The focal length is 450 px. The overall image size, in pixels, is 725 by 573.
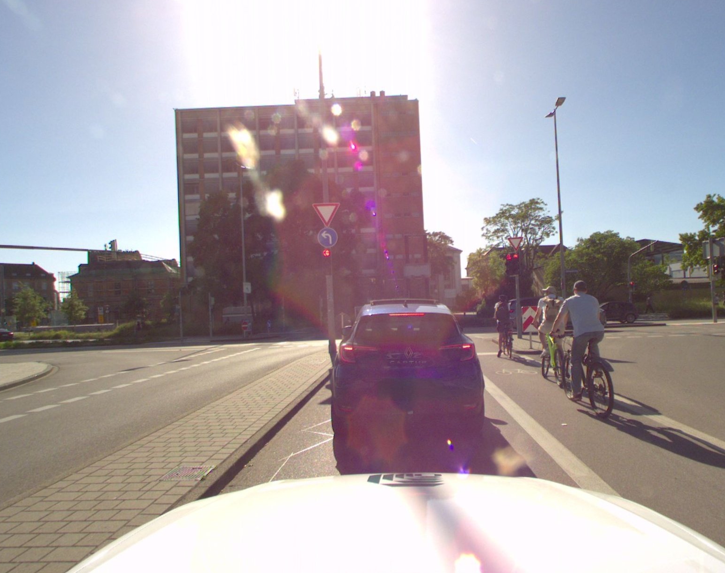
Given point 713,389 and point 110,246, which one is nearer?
point 713,389

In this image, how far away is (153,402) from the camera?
7.90 metres

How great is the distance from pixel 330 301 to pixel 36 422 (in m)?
46.2

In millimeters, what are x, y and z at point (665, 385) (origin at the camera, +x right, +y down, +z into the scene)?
(5390, 1728, 7586)

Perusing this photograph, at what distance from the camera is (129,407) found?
769 cm

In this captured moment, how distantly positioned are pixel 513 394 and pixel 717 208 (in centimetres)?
4876

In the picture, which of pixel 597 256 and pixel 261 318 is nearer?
pixel 597 256

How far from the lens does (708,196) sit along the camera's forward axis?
43.0m

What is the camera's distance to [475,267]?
77530 mm

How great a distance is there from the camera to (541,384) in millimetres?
8101

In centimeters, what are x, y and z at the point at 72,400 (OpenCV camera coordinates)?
(-541, 212, 894)

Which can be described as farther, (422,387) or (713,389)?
(713,389)

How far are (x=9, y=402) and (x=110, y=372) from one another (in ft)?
15.7

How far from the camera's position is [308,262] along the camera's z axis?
52325mm

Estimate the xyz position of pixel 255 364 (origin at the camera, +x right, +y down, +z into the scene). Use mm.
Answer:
(-2926, 2154, 12869)

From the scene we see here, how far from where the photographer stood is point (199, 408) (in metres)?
6.55

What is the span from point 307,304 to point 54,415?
50.3 metres

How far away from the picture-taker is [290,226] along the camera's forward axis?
52763mm

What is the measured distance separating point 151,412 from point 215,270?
1730 inches

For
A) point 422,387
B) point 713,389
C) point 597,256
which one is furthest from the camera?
point 597,256

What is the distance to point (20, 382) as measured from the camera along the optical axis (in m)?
12.5

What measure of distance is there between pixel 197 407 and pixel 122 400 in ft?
8.38

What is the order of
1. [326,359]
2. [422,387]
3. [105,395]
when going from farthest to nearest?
[326,359], [105,395], [422,387]
